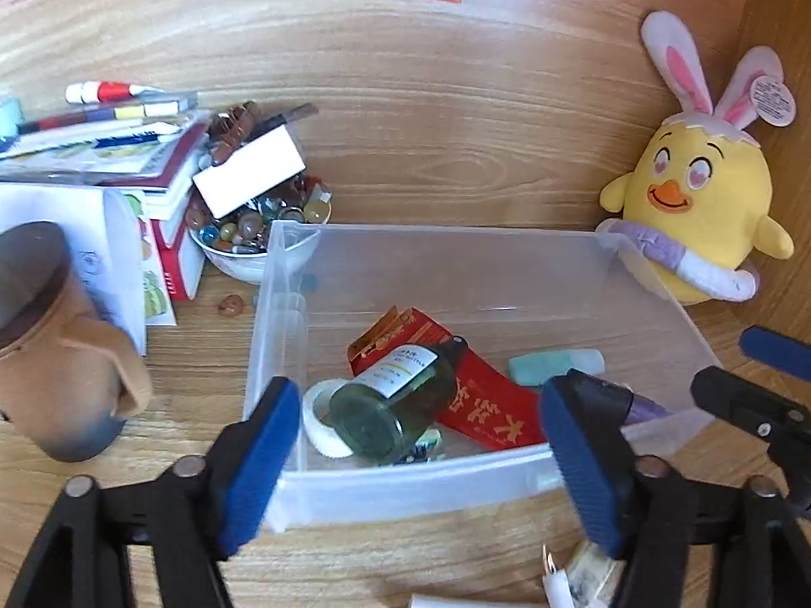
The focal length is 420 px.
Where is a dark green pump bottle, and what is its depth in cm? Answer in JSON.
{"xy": [381, 411], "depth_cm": 16.6}
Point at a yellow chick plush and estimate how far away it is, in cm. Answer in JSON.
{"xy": [693, 200], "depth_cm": 29.0}
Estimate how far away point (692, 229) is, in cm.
29.0
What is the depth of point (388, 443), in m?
0.169
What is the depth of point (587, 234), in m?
0.289
